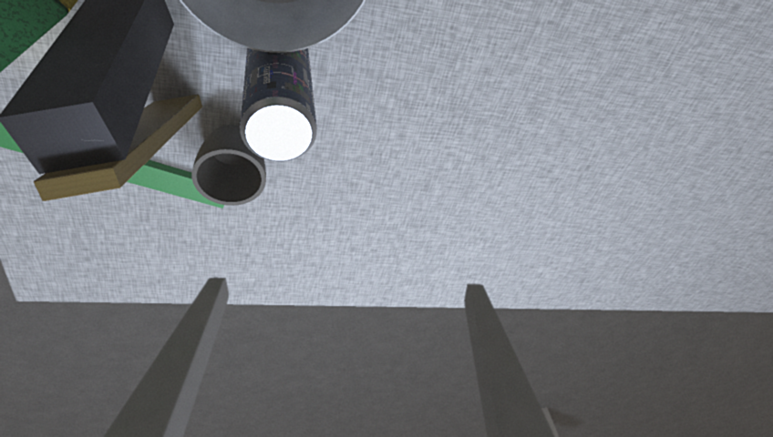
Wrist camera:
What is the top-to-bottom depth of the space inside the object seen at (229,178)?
5.0 centimetres.
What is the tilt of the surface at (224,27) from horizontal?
89°.
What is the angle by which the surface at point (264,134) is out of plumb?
90°.
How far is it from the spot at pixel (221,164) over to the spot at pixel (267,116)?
19.1 centimetres.
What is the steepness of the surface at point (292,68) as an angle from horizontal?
90°.
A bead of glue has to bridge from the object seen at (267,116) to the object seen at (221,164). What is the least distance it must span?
5.2 centimetres.
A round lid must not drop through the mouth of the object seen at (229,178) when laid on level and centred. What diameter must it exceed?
5.8 centimetres.
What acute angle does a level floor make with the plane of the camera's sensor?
44°.
